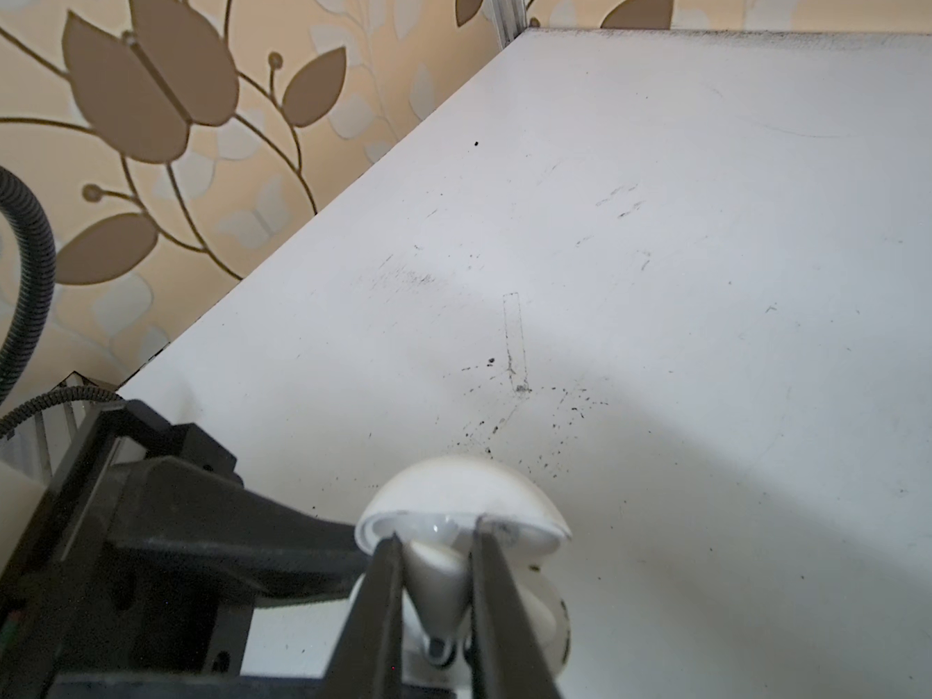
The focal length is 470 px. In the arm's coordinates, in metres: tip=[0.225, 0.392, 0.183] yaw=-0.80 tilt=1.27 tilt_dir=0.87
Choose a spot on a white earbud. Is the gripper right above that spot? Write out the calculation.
White earbud: at (434, 593)
Going straight down, the gripper lands at: (557, 691)
Error right in the image: about 0.001 m
Error up in the image: about -0.005 m (measured parallel to the ground, though from here the point appears above the landing spot)
Image right, in the arm's axes = (cos(yaw), sin(yaw)) = (cos(-0.80), sin(-0.80)) = (0.697, -0.717)
Image up, in the arm's axes = (-sin(yaw), cos(yaw)) = (0.717, 0.697)
Move = error right * image right + error up * image up = 0.001 * (0.697, -0.717) + (-0.005) * (0.717, 0.697) = (-0.003, -0.004) m
Target = tip + move = (0.225, 0.392) + (-0.003, -0.004) = (0.222, 0.388) m
Length of the move = sqrt((-0.003)^2 + (-0.004)^2) = 0.005 m
Lined up (within 0.02 m)? 0.005 < 0.02, so yes
